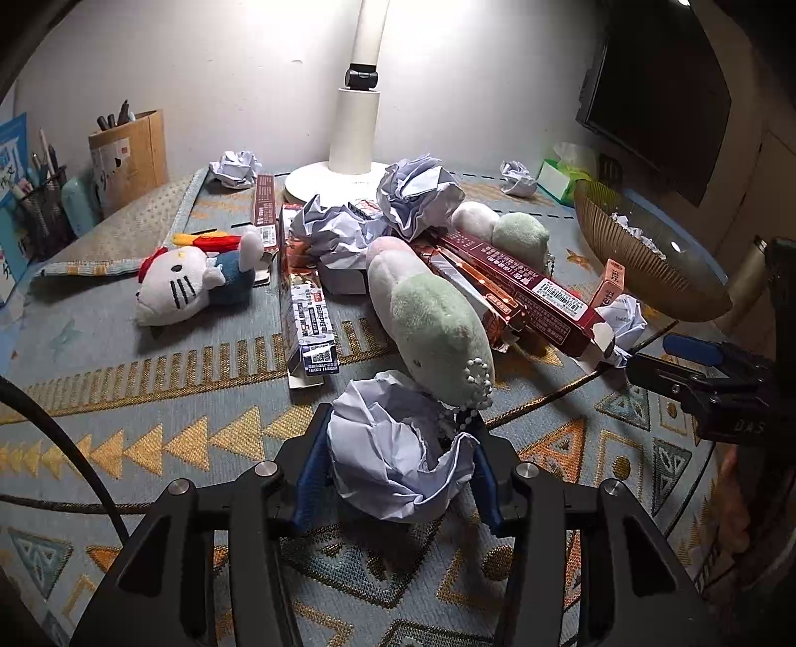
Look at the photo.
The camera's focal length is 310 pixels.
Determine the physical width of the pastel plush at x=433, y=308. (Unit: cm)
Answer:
That'd be about 3.1 centimetres.
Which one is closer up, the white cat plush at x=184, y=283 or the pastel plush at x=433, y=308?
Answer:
That's the pastel plush.
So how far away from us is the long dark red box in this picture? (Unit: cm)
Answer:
It's 15.6 centimetres away.
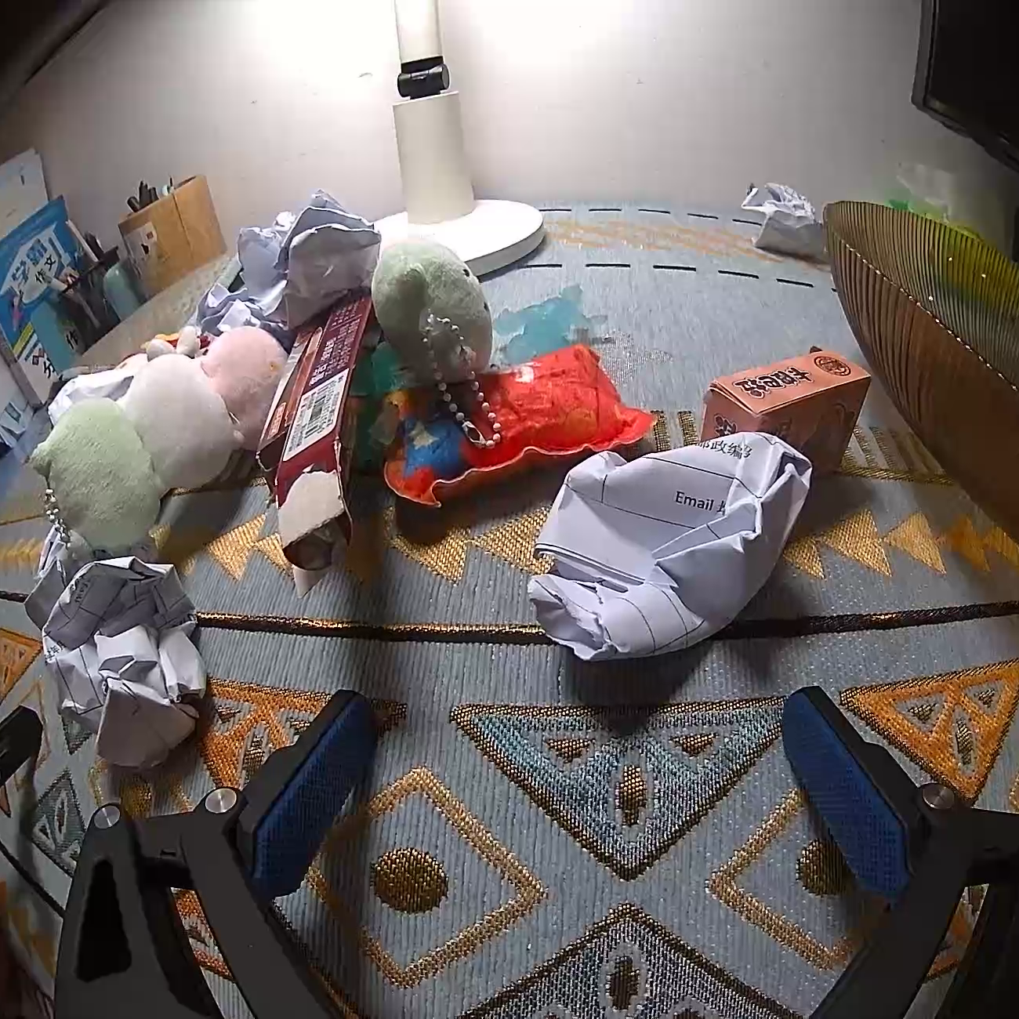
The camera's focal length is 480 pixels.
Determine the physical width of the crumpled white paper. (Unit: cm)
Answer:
That'd be about 5.9 centimetres.
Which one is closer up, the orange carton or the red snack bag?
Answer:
That's the orange carton.
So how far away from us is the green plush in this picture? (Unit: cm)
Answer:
It's 11.7 centimetres away.
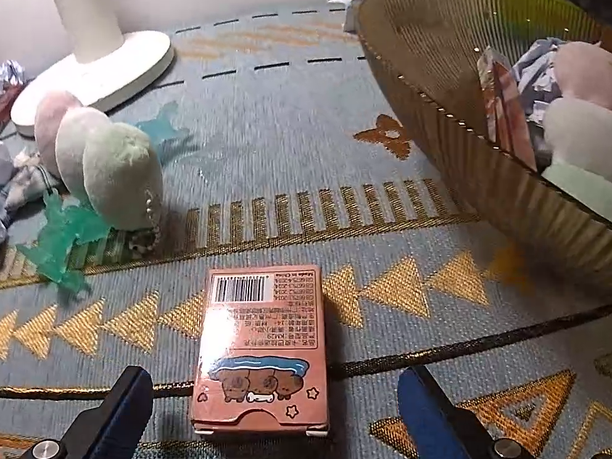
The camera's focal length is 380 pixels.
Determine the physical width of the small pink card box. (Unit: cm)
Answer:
That'd be about 3.9 centimetres.
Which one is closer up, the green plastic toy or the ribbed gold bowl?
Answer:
That's the ribbed gold bowl.
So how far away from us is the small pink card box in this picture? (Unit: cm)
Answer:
It's 11.4 centimetres away.
